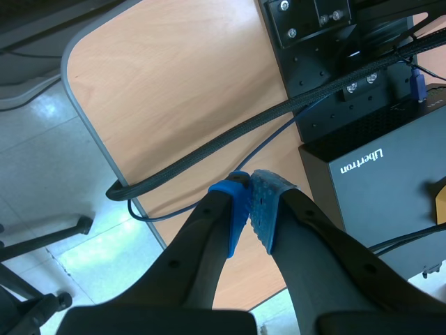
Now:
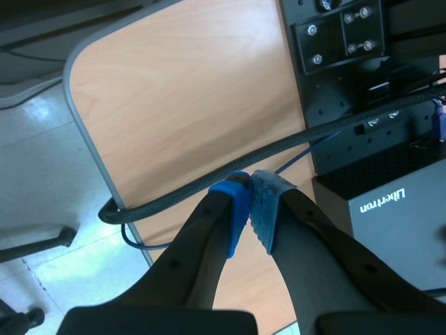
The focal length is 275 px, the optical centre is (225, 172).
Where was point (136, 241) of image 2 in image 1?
[141, 215]
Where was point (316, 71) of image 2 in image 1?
[292, 45]
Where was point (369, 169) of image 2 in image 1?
[350, 134]
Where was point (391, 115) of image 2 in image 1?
[369, 80]
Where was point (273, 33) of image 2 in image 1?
[249, 12]
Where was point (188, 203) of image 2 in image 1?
[184, 178]
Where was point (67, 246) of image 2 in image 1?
[86, 233]
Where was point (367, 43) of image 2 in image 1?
[336, 13]
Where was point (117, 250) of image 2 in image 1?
[133, 235]
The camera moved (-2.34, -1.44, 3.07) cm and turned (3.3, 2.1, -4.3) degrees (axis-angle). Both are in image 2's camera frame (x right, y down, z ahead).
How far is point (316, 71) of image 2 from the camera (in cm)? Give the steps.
In image 1: (292, 45)
Lens distortion: small
With the camera's turn undone = (292, 45) rotated by (-3.3, -2.1, 4.3) degrees = (288, 69)
Disparity in x = 288 - 316 = -28 px
Pixels from centre = 288 - 225 = 63 px
Depth = (focal length × move right - pixels from centre × move ahead) / disparity = (275 × (-2.34) - 63 × 3.07) / (-28) = (-643.5 - 193.41) / (-28) = -836.91 / (-28) = 29.9 cm
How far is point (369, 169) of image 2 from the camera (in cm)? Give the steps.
In image 1: (350, 134)
Lens distortion: small
With the camera's turn undone = (350, 134) rotated by (-3.3, -2.1, 4.3) degrees = (339, 159)
Disparity in x = 339 - 369 = -30 px
Pixels from centre = 339 - 225 = 114 px
Depth = (focal length × move right - pixels from centre × move ahead) / disparity = (275 × (-2.34) - 114 × 3.07) / (-30) = (-643.5 - 349.98) / (-30) = -993.48 / (-30) = 33.1 cm
